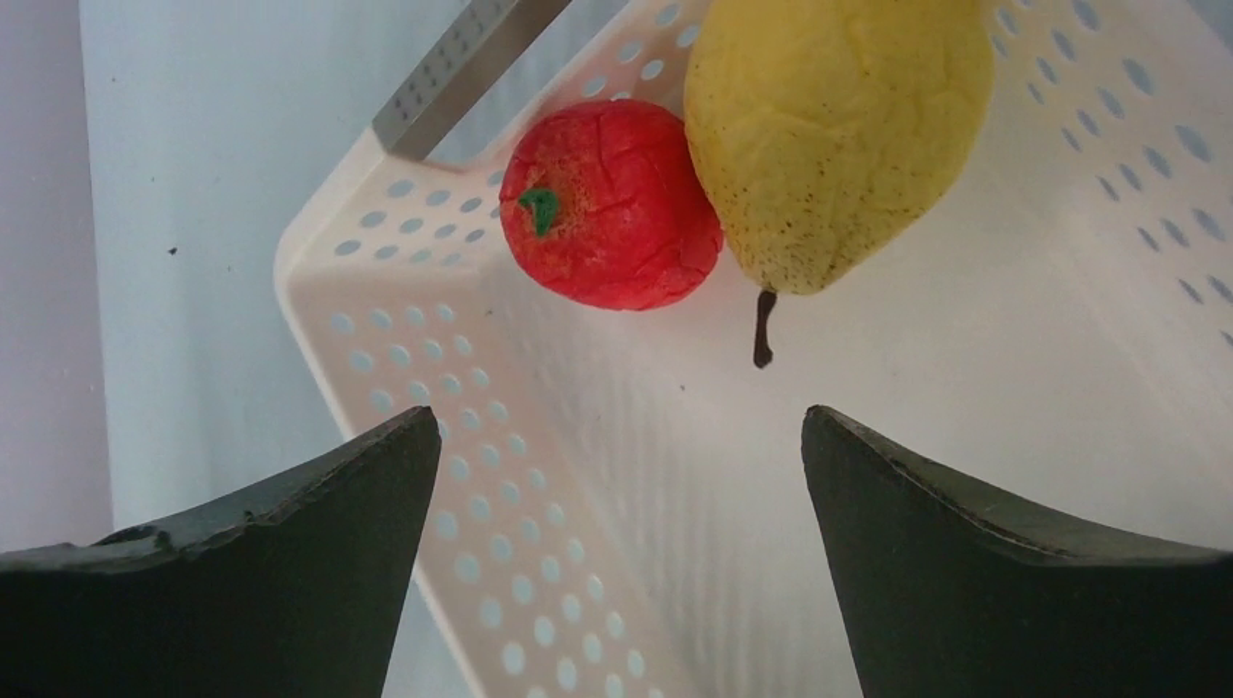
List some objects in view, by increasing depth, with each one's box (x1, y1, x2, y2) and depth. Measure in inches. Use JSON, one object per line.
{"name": "yellow toy pear", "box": [683, 0, 993, 368], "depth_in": 5.2}
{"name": "red toy tomato", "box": [500, 99, 723, 310], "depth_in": 6.4}
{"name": "white plastic basket", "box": [276, 0, 1233, 698], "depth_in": 9.4}

